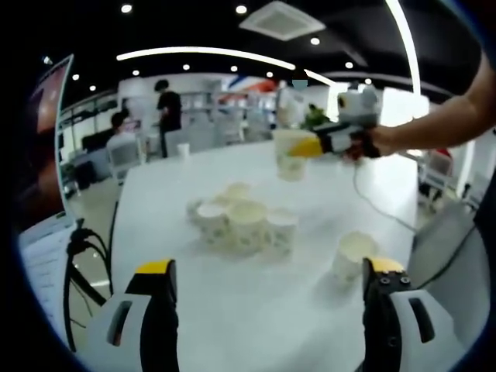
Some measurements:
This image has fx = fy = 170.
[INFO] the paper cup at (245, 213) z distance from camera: 0.29 m
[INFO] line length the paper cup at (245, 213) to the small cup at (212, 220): 0.06 m
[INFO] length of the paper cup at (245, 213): 0.10 m
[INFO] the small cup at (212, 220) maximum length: 0.09 m
